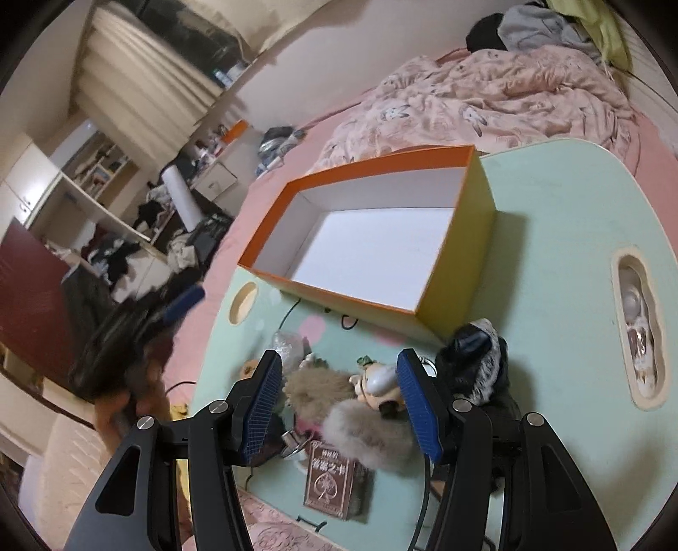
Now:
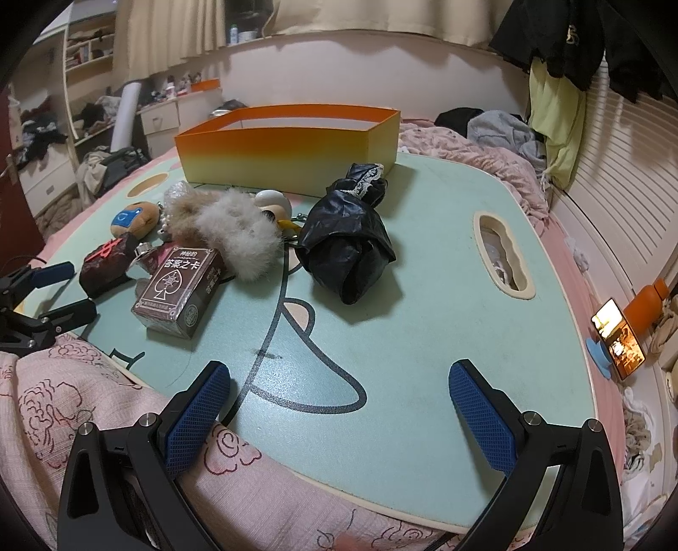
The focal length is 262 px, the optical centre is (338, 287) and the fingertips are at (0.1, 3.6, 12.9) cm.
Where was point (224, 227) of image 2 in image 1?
[353, 450]
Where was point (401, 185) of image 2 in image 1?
[513, 249]
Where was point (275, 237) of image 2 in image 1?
[405, 440]
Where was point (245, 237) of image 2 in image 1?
[377, 454]
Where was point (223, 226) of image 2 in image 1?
[352, 450]
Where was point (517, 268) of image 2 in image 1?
[658, 348]
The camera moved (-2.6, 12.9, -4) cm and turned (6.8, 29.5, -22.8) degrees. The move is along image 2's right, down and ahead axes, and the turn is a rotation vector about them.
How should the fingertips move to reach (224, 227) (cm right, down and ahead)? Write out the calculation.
In image 1: (353, 450)
Lens distortion: too large to triangulate
Depth ≈ 14.0 cm
Right of the camera ≈ -6.7 cm
Down from the camera ≈ -3.5 cm
From the fingertips = (right, down, depth) − fingertips = (-6.7, -3.5, 14.0) − (0.1, 3.6, 12.9) = (-6.8, -7.1, 1.1) cm
Between the fingers? no
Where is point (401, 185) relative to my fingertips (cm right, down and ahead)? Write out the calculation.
In image 1: (513, 249)
Lens distortion: too large to triangulate
Depth ≈ 25.3 cm
Right of the camera ≈ 6.6 cm
Down from the camera ≈ -10.6 cm
From the fingertips = (right, down, depth) − fingertips = (6.6, -10.6, 25.3) − (0.1, 3.6, 12.9) = (6.5, -14.2, 12.4) cm
Between the fingers? no
